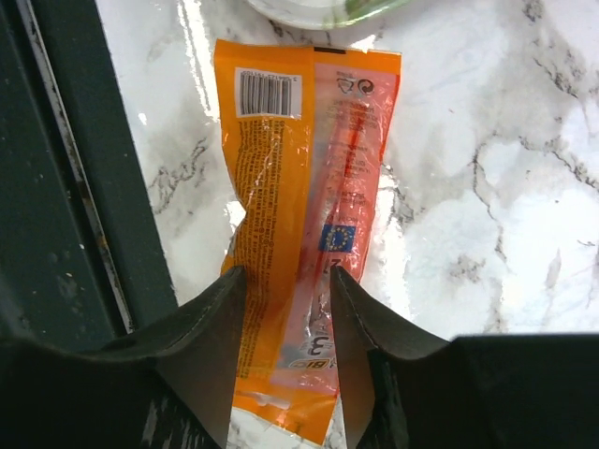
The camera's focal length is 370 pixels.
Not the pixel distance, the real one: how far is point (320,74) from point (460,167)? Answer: 7.4 cm
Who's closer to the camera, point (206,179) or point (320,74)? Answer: Point (320,74)
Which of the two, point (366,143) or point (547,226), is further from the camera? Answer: Point (547,226)
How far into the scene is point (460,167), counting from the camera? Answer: 16.1 cm
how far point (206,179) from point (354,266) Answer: 7.6 cm
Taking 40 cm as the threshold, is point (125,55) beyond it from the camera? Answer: No
